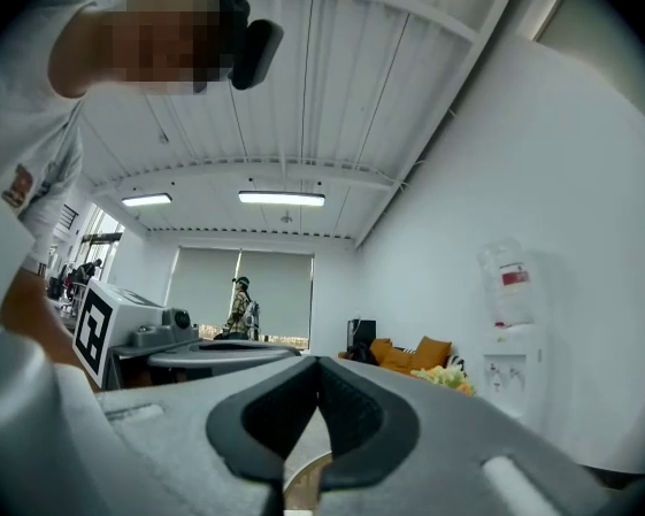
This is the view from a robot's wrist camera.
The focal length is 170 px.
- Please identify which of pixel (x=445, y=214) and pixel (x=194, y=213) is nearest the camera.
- pixel (x=445, y=214)
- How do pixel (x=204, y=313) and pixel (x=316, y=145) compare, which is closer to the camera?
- pixel (x=316, y=145)
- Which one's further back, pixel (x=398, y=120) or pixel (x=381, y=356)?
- pixel (x=381, y=356)
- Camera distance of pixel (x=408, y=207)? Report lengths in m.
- 2.19 m
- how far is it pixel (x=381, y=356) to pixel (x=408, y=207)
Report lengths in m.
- 2.03 m
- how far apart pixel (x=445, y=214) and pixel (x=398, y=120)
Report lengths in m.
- 1.15 m
